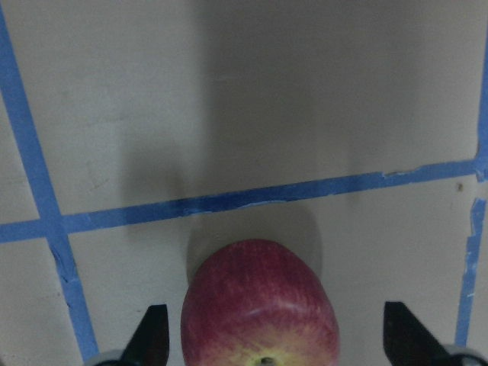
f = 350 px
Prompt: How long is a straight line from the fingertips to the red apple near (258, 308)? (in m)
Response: 0.019 m

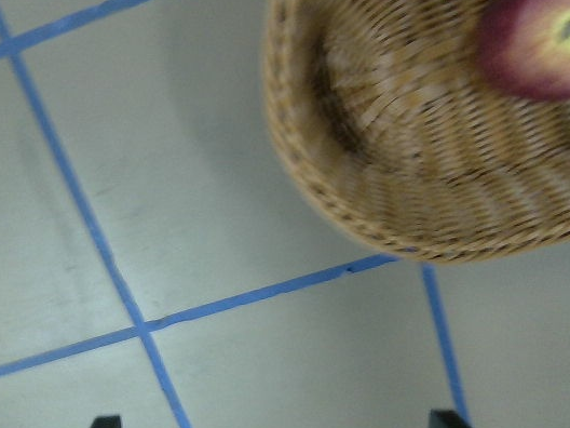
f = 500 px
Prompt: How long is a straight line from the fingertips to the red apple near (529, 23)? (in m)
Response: 0.255 m

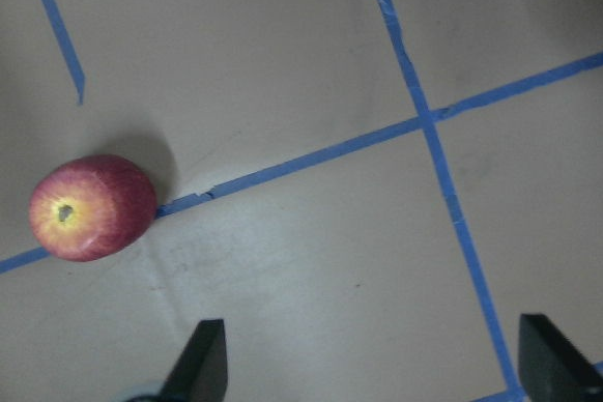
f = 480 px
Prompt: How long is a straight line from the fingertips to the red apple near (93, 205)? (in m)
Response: 0.238 m

